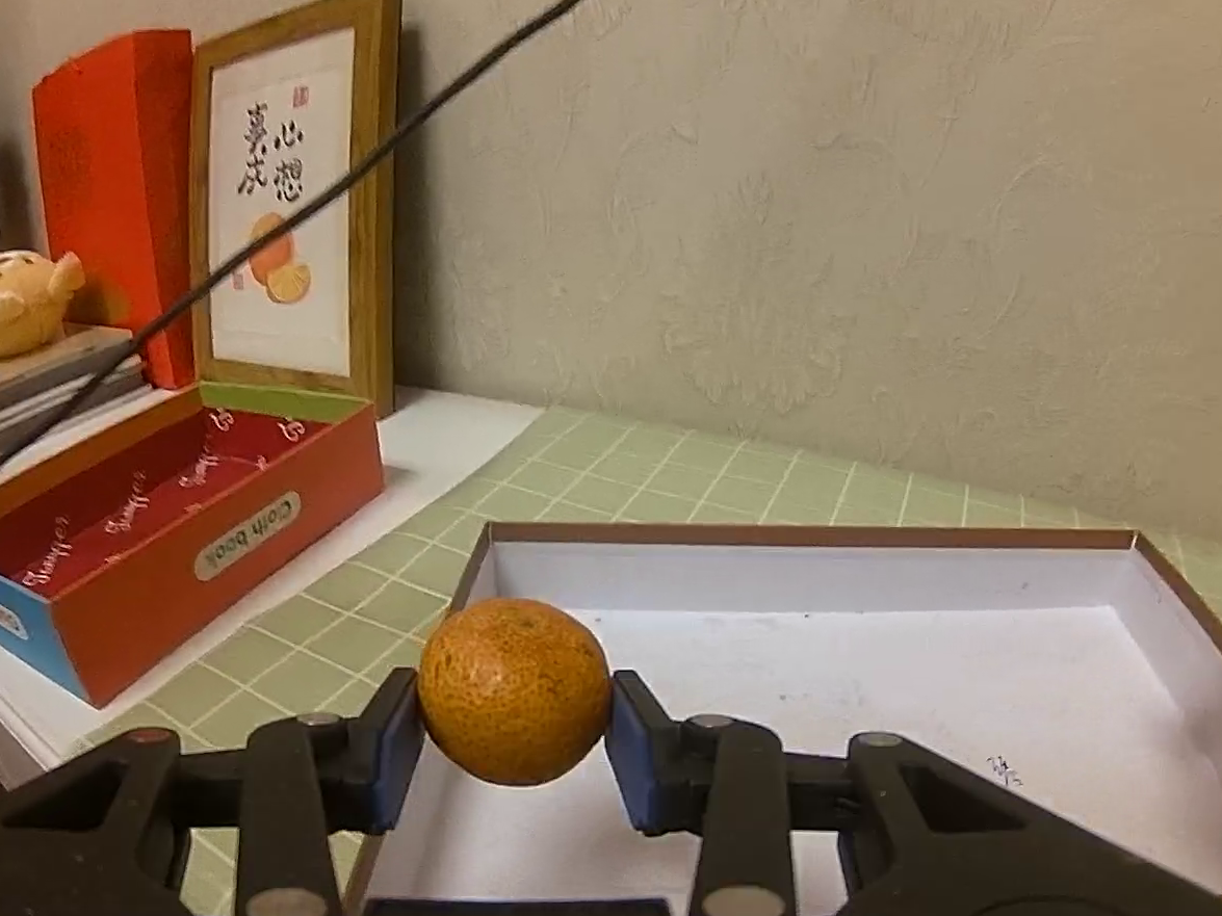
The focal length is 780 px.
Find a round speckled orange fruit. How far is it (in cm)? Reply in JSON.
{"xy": [516, 687], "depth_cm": 12.8}
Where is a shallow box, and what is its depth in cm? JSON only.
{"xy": [1059, 663], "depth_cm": 28.2}
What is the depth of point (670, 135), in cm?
47.1
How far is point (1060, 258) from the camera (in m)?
0.368
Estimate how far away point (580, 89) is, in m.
0.489
